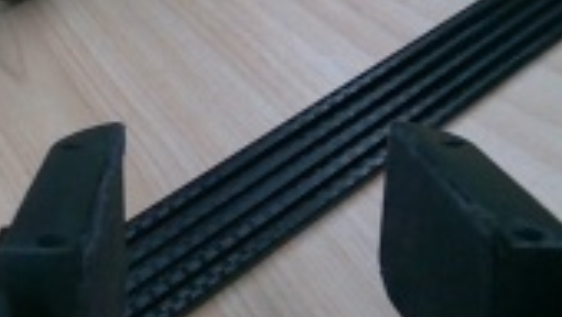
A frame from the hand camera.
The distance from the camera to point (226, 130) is 197 mm.
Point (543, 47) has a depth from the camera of 206 mm.
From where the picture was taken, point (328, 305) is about 169 mm away.
